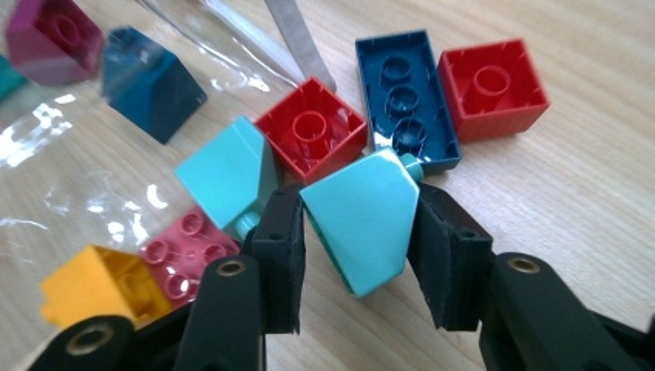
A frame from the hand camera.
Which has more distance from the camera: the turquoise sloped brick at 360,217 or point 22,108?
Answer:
It would be point 22,108.
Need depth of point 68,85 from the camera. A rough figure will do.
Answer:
7 inches, roughly.
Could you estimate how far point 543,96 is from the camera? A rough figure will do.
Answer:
Approximately 5 inches.
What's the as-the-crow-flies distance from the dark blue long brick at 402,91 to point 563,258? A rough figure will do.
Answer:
Roughly 3 inches in a straight line.
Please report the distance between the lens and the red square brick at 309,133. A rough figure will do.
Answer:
5 inches.
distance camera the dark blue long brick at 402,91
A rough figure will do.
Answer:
Approximately 5 inches.
